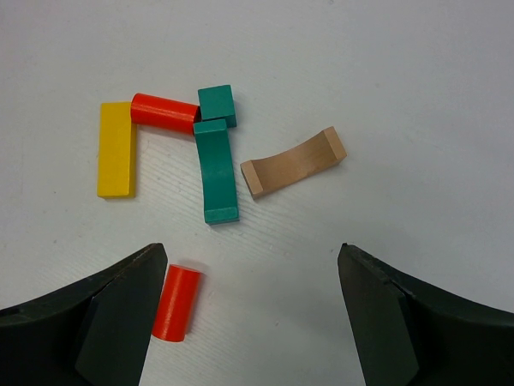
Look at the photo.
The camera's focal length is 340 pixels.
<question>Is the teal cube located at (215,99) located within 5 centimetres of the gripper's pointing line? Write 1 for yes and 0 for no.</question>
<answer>1</answer>
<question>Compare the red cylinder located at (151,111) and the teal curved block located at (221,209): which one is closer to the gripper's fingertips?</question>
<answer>teal curved block</answer>
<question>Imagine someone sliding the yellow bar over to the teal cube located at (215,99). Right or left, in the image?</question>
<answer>right</answer>
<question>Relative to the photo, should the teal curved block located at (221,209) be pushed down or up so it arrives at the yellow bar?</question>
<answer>up</answer>
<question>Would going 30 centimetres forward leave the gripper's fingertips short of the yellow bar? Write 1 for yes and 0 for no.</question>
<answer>0</answer>
